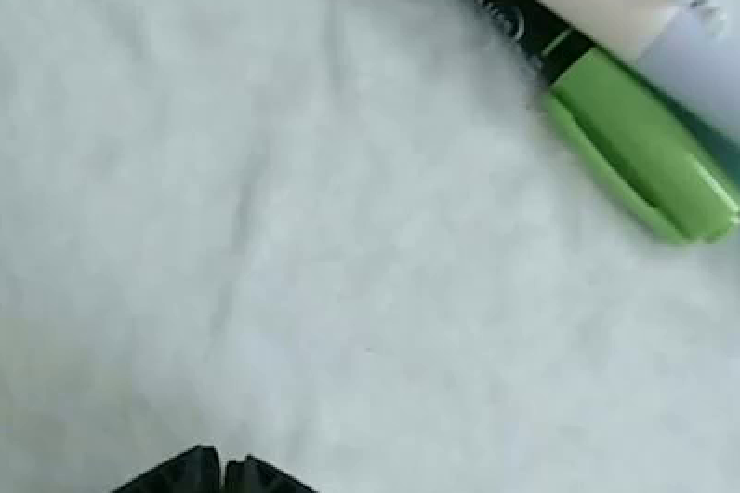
How far away from the viewer does the green cap sit?
14.3 centimetres

What's the biggest dimension of the green cap?
3.9 centimetres

